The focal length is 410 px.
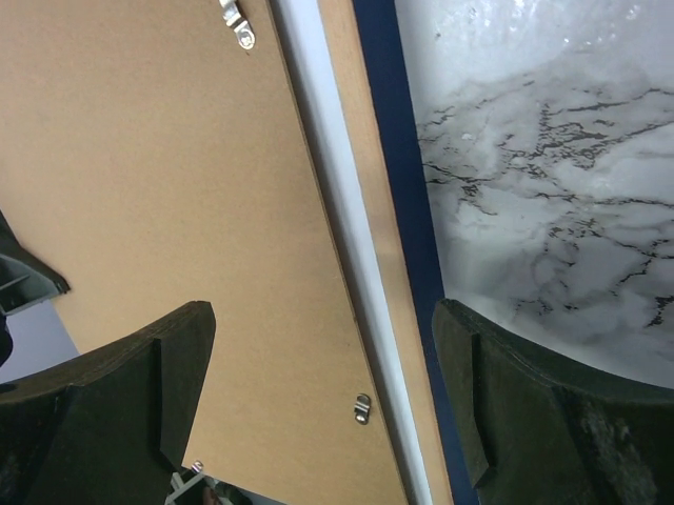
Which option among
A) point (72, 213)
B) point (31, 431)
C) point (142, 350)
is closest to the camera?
point (31, 431)

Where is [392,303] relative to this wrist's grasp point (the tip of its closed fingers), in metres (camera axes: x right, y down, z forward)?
(0.026, -0.001, 0.010)

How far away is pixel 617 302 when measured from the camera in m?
0.119

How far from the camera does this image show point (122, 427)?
3.42 inches

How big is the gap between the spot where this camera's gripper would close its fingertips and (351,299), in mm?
42

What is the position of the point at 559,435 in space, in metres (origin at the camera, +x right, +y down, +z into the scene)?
(0.035, 0.029, 0.066)

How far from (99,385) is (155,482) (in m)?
0.038

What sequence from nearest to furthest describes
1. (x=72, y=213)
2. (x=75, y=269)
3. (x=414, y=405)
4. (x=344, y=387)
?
1. (x=414, y=405)
2. (x=344, y=387)
3. (x=72, y=213)
4. (x=75, y=269)

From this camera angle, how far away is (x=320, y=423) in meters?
0.237

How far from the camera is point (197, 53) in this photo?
171mm

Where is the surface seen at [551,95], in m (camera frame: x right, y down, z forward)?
(0.056, -0.043, 0.109)

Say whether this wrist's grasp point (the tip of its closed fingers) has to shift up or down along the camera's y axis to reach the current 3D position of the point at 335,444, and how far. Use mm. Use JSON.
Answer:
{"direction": "down", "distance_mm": 91}

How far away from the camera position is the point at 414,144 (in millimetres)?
143

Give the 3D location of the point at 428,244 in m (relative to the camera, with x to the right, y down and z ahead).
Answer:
(0.033, -0.004, 0.155)

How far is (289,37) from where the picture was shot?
0.492 feet

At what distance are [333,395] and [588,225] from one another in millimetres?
152

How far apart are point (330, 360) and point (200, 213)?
3.98 inches

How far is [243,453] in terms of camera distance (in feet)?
0.995

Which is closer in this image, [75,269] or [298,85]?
[298,85]

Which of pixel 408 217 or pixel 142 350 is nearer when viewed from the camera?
pixel 142 350

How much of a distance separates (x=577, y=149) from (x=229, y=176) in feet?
0.466

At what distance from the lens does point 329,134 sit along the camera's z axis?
0.159 metres

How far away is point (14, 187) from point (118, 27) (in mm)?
200

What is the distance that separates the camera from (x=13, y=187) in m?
0.314

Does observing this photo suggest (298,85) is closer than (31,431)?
No

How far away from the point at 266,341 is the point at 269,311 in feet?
0.073

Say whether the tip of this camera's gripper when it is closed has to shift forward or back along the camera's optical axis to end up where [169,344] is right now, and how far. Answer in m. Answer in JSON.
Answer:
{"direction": "back", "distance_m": 0.039}
